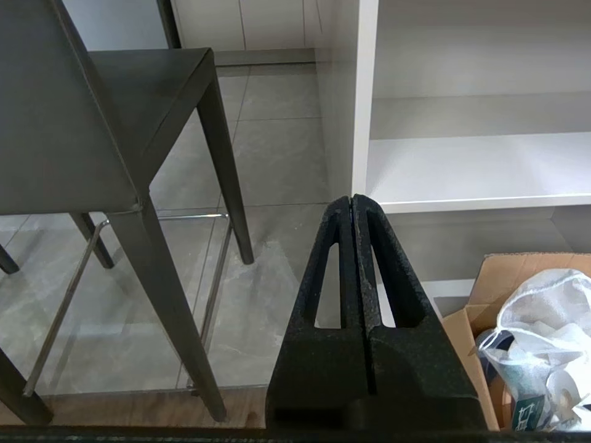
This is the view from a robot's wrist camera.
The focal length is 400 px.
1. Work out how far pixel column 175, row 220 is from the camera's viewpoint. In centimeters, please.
126.1 centimetres
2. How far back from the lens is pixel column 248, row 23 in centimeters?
205.3 centimetres
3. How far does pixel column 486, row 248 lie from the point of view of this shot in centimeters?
92.5 centimetres
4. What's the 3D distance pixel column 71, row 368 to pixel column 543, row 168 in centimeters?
100.5 centimetres
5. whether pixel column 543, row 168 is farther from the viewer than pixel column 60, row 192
yes
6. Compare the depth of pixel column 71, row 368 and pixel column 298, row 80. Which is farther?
pixel column 298, row 80
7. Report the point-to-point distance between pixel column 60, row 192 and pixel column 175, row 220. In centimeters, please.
84.0 centimetres
